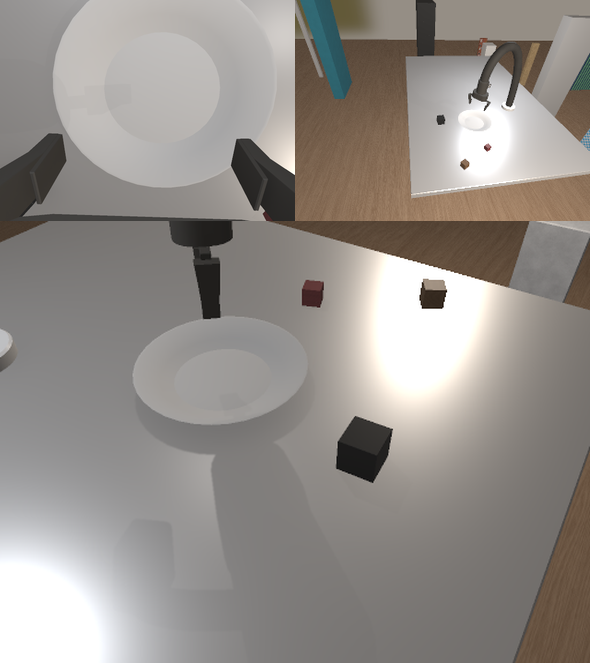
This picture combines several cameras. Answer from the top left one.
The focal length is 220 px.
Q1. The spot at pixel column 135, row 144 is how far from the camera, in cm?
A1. 24.7 centimetres

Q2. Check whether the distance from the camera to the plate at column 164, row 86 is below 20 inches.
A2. yes

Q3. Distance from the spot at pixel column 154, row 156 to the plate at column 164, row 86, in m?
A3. 0.079 metres

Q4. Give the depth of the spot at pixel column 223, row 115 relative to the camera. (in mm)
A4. 226 millimetres

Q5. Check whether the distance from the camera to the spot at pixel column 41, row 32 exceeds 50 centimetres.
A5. no

